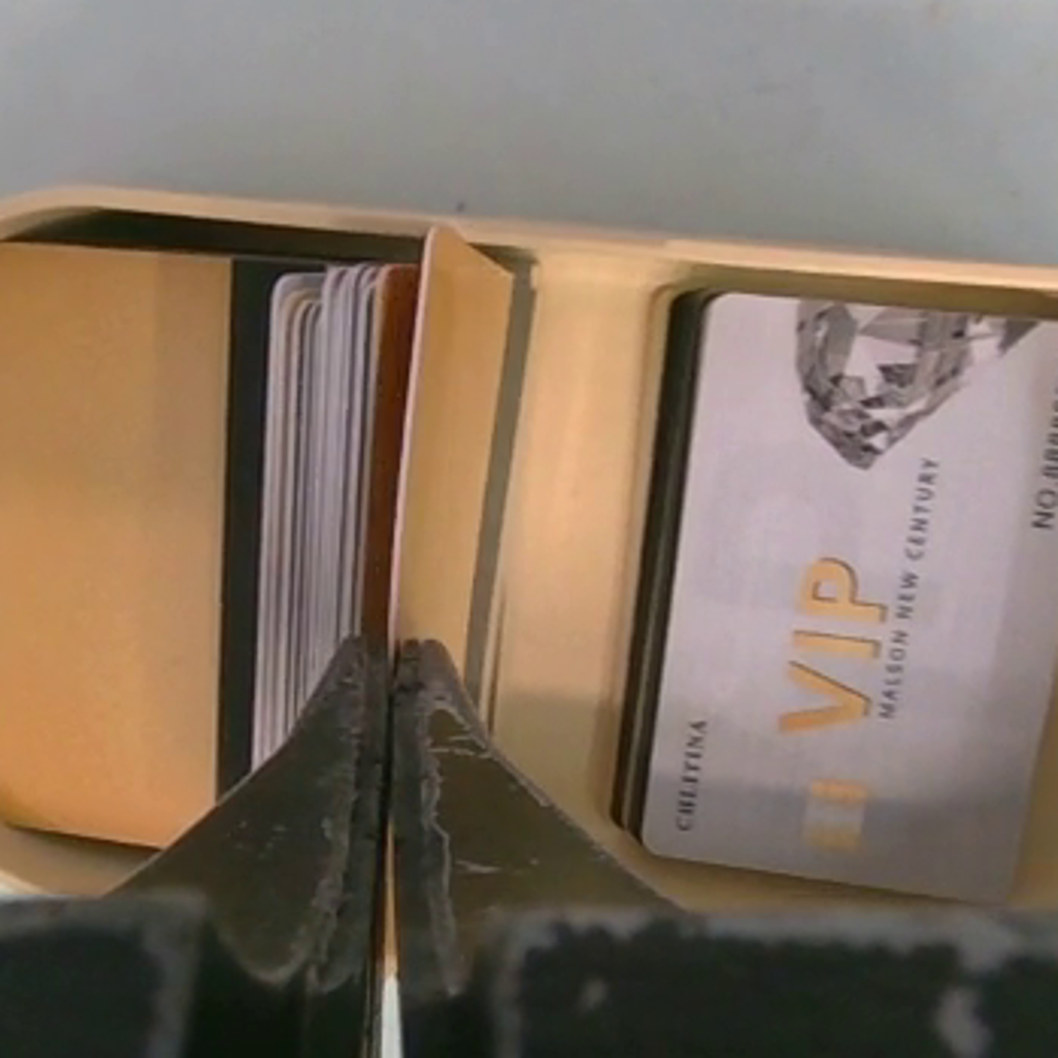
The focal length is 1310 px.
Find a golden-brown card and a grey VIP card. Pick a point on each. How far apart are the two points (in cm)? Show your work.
Golden-brown card: at (101, 538), depth ≈ 18.0 cm
Grey VIP card: at (874, 583), depth ≈ 17.6 cm
Offset in the image plane ≈ 10.6 cm
Depth offset = 18.0 - 17.6 = 0.4 cm
Total distance = sqrt(offset in the image plane^2 + depth offset^2) = sqrt(10.6^2 + 0.4^2) = 10.6 cm
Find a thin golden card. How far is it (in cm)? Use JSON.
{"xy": [459, 447], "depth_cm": 17.2}
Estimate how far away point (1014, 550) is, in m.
0.17
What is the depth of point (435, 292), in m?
0.16
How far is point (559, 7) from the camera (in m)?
0.19
